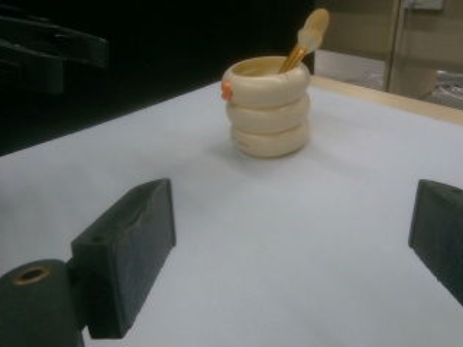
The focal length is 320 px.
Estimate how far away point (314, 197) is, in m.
0.317
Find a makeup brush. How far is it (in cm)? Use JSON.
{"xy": [311, 32], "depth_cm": 33.3}
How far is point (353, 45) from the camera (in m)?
1.750
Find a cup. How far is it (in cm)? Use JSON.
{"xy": [264, 93], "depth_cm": 33.0}
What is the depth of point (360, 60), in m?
2.373
